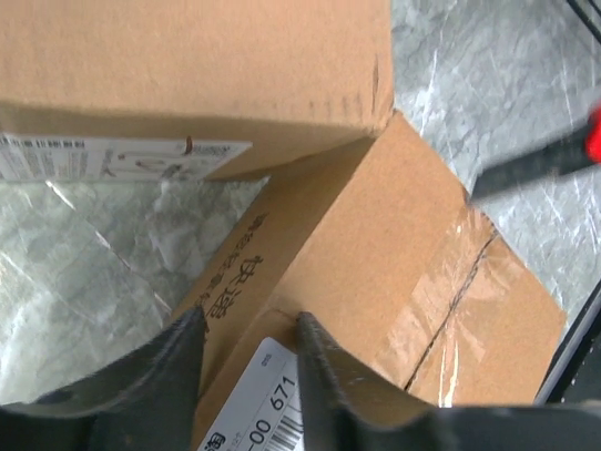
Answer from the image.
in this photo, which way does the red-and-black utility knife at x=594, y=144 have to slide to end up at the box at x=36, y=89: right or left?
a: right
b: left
b: left
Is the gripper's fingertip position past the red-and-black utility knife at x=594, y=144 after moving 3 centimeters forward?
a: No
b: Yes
a: No
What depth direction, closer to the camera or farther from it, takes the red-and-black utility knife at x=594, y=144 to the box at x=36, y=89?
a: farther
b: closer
b: closer
